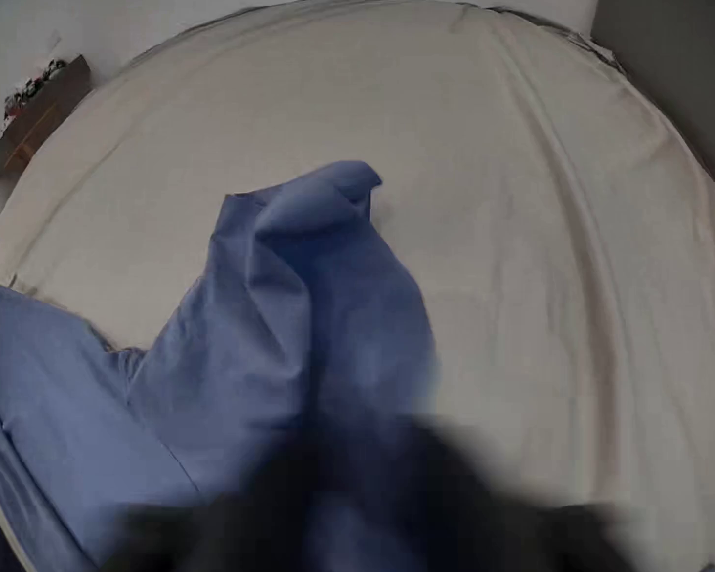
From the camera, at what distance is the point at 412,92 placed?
0.210m

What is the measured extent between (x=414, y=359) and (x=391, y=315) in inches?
0.84

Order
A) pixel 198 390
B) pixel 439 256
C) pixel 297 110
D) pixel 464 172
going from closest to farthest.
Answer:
pixel 198 390 < pixel 439 256 < pixel 464 172 < pixel 297 110

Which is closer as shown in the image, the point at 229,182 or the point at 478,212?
the point at 478,212

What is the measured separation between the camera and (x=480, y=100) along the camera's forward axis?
204mm

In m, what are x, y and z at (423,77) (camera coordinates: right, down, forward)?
(0.065, -0.213, 0.227)

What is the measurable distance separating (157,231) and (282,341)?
135 mm

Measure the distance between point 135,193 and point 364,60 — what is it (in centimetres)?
27.7

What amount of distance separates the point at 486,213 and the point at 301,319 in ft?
0.383

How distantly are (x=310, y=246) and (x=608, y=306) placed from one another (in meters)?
0.168

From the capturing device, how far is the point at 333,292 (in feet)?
0.398

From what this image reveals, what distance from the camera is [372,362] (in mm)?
111

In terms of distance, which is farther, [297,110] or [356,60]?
[356,60]

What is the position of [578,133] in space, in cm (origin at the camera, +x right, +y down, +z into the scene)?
(21.1, -15.3, 18.7)

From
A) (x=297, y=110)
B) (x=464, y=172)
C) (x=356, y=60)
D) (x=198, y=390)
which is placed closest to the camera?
(x=198, y=390)

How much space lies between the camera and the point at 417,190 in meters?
0.156

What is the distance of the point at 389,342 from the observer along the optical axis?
0.374 ft

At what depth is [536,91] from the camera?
0.721 feet

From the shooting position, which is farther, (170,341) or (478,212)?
(478,212)

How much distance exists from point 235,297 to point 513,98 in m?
0.301

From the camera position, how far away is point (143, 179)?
7.65 inches

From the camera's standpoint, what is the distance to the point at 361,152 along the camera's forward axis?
6.84 inches

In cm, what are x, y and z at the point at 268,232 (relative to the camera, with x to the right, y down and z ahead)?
(-4.1, -2.4, 12.2)
